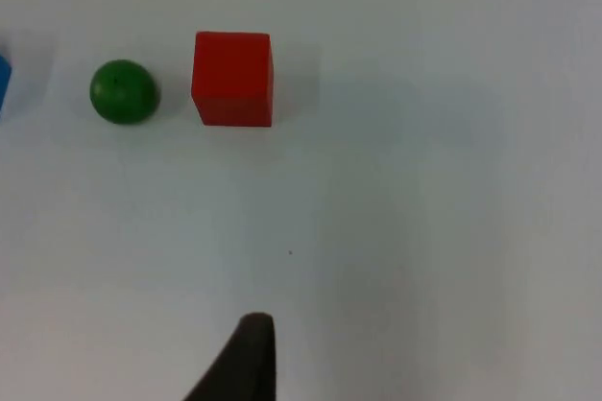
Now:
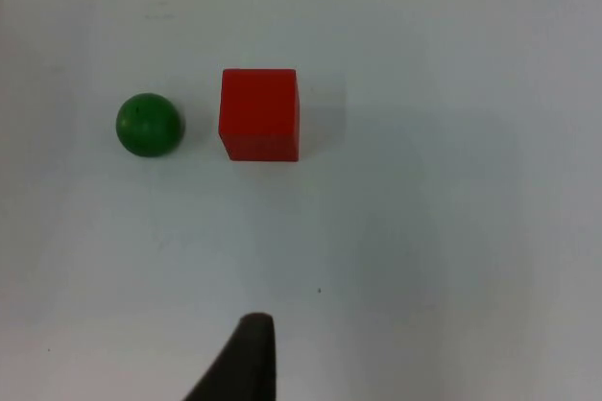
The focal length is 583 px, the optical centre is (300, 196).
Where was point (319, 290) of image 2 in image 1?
[294, 253]
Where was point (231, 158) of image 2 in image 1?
[205, 123]
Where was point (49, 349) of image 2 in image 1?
[25, 315]
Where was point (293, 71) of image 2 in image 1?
[267, 36]
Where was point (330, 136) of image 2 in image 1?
[305, 103]
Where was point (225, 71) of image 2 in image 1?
[198, 34]
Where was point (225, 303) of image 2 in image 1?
[201, 267]
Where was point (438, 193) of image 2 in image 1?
[411, 157]
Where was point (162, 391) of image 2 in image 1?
[139, 354]
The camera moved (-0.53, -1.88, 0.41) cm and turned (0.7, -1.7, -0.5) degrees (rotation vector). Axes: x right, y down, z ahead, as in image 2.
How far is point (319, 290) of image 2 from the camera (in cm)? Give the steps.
In image 1: (294, 253)
Lens distortion: small
Without the rotation = (294, 253) rotated by (-0.7, 1.7, 0.5) degrees = (311, 260)
Disparity in y = 260 - 290 = -30 px
Pixels from centre = 260 - 196 = 64 px
Depth = (focal length * move down - pixels from centre * move ahead) / disparity = (583 * (-1.88) - 64 * 0.41) / (-30) = (-1096.04 - 26.24) / (-30) = -1122.28 / (-30) = 37.4 cm
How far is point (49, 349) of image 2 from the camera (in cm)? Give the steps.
In image 1: (25, 315)
Lens distortion: small
Without the rotation = (25, 315) rotated by (-0.7, 1.7, 0.5) degrees = (44, 318)
Disparity in y = 318 - 349 = -31 px
Pixels from centre = 318 - 196 = 122 px
Depth = (focal length * move down - pixels from centre * move ahead) / disparity = (583 * (-1.88) - 122 * 0.41) / (-31) = (-1096.04 - 50.02) / (-31) = -1146.06 / (-31) = 37.0 cm
